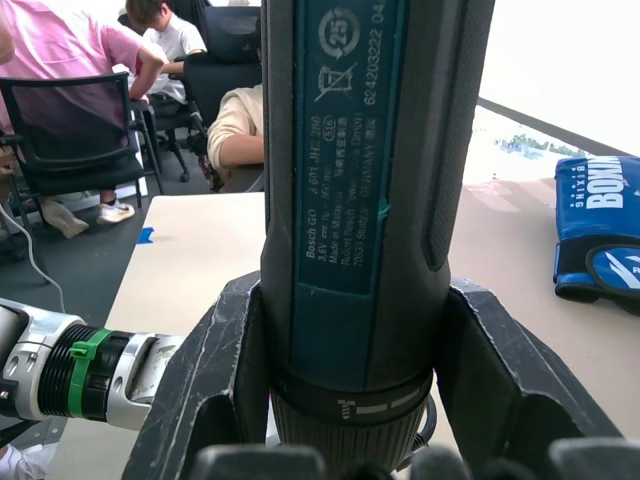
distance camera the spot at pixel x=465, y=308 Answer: ~7.2cm
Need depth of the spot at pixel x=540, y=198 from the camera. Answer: ~68.5cm
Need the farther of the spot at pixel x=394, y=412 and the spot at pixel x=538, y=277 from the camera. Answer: the spot at pixel x=538, y=277
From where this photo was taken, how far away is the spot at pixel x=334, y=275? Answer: ~6.5cm
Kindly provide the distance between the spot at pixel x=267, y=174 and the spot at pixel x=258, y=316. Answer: ~2.7cm
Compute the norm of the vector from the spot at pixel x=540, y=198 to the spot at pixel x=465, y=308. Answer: ~71.7cm
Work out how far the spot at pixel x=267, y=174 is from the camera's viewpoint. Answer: ~6.7cm
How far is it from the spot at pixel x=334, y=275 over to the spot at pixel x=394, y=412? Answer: ~3.3cm
